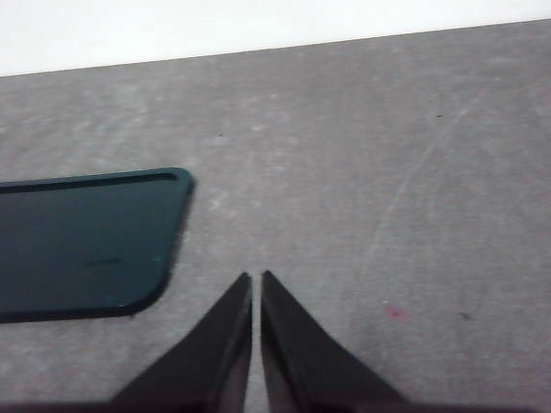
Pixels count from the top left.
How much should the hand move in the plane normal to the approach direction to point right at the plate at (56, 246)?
Left by 15.1 centimetres, down by 9.2 centimetres.
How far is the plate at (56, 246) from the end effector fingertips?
Around 25.5 centimetres.
